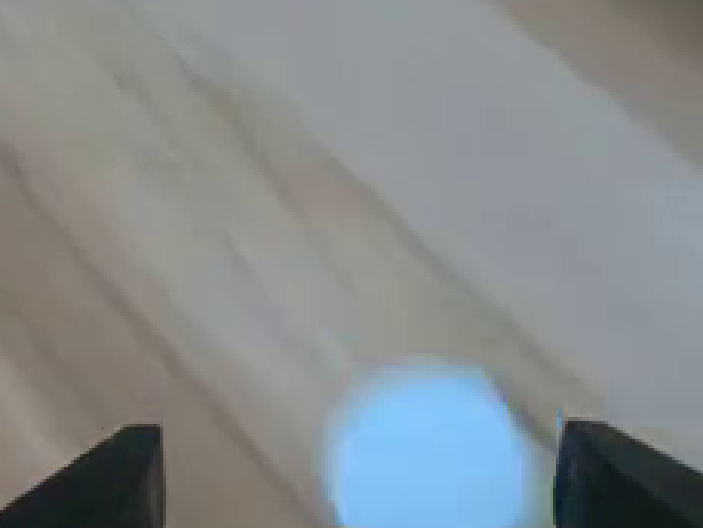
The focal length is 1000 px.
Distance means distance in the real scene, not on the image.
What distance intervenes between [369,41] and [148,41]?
0.05 m

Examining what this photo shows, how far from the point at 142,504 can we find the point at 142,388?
12.4 cm

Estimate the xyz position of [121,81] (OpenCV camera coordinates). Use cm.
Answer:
(-5.3, -4.2, 22.8)

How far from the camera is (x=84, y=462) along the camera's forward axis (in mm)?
93

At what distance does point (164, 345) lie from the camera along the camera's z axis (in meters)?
0.21

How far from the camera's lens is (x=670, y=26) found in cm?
19.4

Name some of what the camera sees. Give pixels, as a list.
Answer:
- white cap [437,471]

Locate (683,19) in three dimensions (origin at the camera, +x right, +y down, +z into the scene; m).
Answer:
(0.062, -0.046, 0.194)

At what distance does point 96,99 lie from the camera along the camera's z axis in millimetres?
229

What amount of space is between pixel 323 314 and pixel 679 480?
0.384ft

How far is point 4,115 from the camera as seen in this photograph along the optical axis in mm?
236

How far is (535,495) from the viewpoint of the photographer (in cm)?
18.2

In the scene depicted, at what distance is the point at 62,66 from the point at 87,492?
171mm

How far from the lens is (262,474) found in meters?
0.20

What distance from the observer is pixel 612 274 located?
0.615ft

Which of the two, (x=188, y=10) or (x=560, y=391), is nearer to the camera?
(x=560, y=391)

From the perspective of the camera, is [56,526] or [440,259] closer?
[56,526]

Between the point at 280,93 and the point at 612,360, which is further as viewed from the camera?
the point at 280,93
